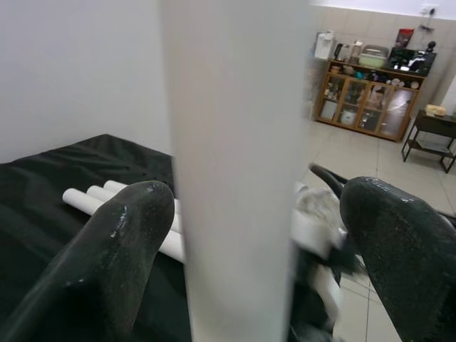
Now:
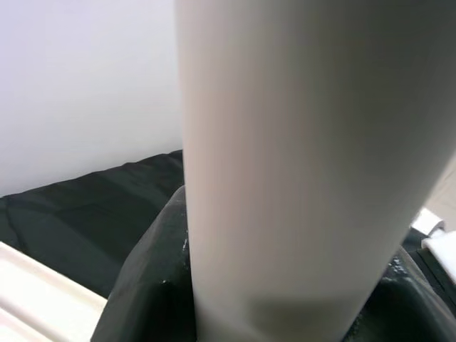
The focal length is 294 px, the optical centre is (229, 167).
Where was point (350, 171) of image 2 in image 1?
out of view
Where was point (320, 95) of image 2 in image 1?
out of view
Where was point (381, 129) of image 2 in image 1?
out of view
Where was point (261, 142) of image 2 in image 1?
out of view
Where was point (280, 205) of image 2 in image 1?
out of view
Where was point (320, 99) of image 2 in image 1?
out of view
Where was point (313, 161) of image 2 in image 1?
out of view
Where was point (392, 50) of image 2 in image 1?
out of view
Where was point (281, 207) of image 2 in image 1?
out of view
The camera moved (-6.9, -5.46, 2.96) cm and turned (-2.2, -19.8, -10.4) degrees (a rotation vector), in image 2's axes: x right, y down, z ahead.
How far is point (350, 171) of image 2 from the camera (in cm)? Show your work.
Same point in image 1: out of view, so can't triangulate
Depth ≈ 4.9 cm
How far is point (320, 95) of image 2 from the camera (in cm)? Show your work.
Same point in image 1: out of view, so can't triangulate
Depth ≈ 4.4 cm
